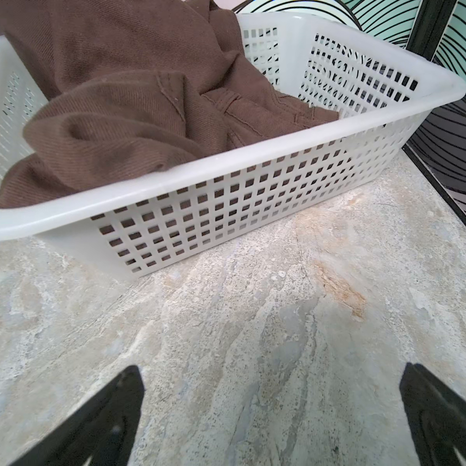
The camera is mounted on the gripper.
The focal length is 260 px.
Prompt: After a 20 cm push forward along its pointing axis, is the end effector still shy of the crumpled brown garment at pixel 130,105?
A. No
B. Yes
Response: A

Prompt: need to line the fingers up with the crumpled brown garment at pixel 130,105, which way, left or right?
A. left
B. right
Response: A

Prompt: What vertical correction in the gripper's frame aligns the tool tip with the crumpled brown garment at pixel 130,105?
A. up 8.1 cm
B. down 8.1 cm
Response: A

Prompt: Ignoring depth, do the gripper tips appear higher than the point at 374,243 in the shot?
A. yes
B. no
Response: B

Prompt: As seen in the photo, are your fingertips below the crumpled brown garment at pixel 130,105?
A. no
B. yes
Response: B

